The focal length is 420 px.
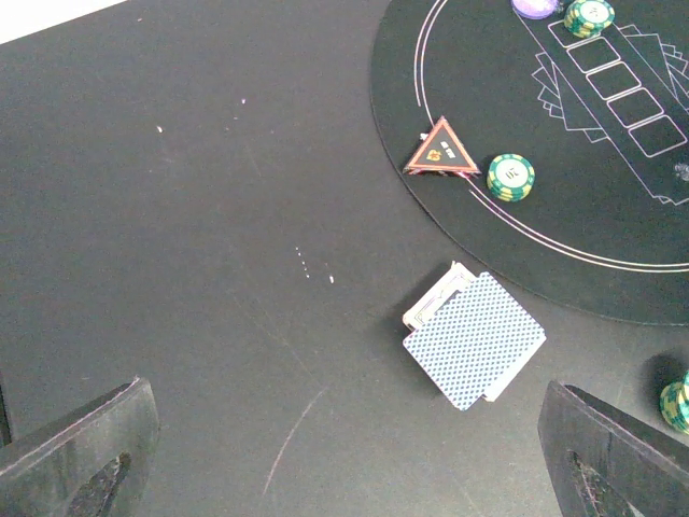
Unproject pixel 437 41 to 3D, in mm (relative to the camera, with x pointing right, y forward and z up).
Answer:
(95, 434, 228)

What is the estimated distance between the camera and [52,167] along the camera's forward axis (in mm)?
394

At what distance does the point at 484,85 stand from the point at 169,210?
32.5cm

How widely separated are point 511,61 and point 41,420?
0.53m

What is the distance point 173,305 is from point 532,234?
0.31m

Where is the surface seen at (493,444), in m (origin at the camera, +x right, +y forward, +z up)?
(0.111, 0.315, -0.137)

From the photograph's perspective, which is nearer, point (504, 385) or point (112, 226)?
point (504, 385)

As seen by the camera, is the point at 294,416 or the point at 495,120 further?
the point at 495,120

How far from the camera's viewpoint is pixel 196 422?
1.058 ft

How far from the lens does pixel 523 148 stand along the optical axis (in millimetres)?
394

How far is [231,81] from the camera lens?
1.386ft

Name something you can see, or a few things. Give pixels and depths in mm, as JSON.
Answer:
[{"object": "deck", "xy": [474, 339], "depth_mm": 303}]

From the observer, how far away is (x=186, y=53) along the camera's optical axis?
435mm

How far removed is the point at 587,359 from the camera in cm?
33.5

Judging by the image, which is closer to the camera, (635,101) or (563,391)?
(563,391)

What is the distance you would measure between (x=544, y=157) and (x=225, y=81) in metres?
0.32

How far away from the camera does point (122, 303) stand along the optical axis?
0.35 meters

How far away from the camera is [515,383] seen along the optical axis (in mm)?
329
